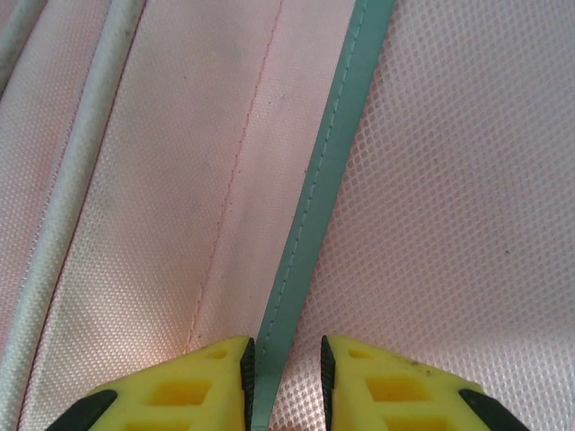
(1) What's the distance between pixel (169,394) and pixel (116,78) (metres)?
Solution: Roughly 0.087 m.
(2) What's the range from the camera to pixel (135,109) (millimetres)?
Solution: 105 mm.
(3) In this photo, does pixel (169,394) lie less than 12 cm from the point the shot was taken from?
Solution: yes
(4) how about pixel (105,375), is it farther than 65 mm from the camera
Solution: yes
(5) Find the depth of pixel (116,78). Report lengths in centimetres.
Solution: About 10.3 cm.
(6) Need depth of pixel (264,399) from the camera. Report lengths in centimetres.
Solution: Close to 10.0 cm.
